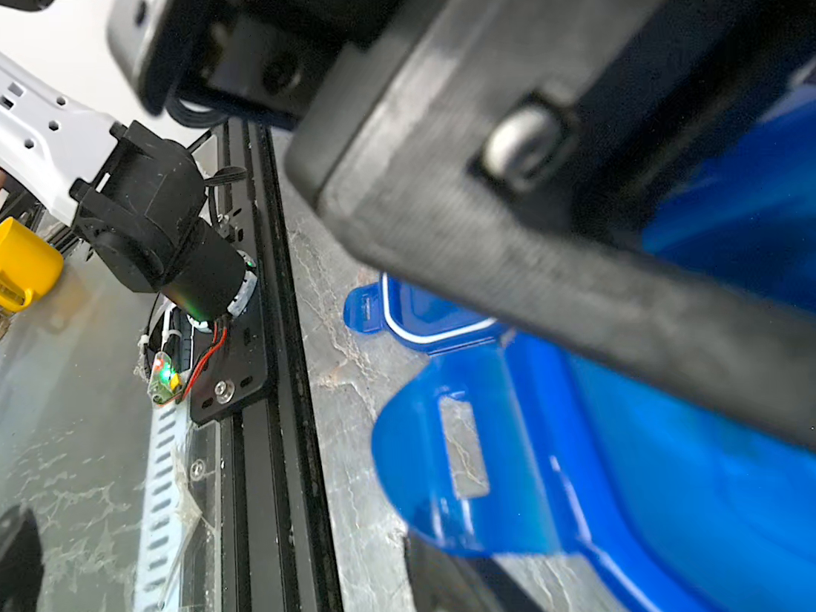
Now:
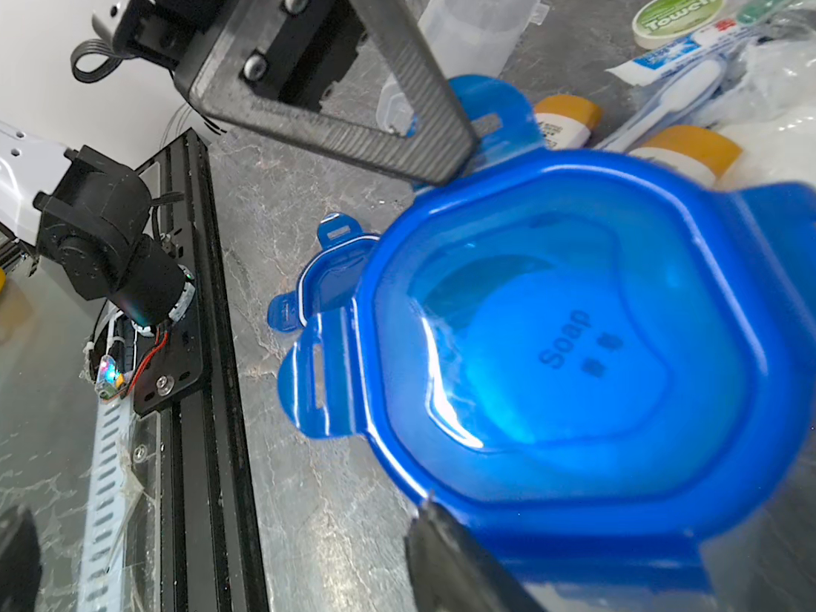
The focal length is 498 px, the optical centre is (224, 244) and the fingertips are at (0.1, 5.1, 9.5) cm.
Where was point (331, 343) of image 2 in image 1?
[488, 411]
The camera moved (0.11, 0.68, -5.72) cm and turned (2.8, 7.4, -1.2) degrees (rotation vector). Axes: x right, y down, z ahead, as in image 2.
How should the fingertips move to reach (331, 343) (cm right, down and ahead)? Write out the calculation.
Match in image 1: (488, 411)
Lens distortion: small
With the camera's turn undone = (488, 411) rotated by (-2.8, -7.4, 1.2) degrees = (411, 433)
Parallax in y = 433 - 343 = 90 px
Pixels from centre = 433 - 244 = 189 px
Depth = (focal length × move down - pixels from centre × move ahead) / parallax = (498 × 0.68 - 189 × (-5.72)) / 90 = (338.64 - (-1081.08)) / 90 = 1419.72 / 90 = 15.8 cm
Right of the camera ≈ 3.4 cm
Down from the camera ≈ 2.9 cm
From the fingertips = (right, down, depth) - fingertips = (3.4, 2.9, 15.8) - (0.1, 5.1, 9.5) = (3.3, -2.2, 6.3) cm
Between the fingers? no
